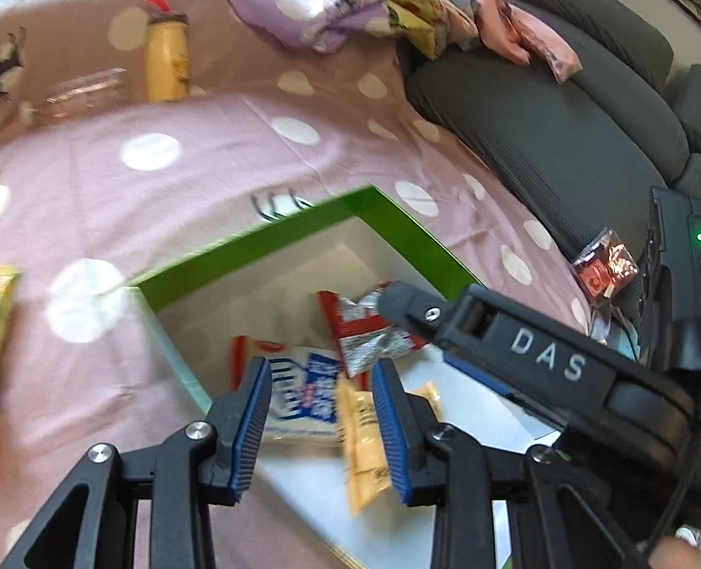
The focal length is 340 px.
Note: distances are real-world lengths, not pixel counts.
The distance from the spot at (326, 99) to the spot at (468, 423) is 556mm.
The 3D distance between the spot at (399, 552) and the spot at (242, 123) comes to 470mm.
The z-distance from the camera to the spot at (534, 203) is 607mm.
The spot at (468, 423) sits 246mm from the camera.
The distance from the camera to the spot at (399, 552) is 167mm.
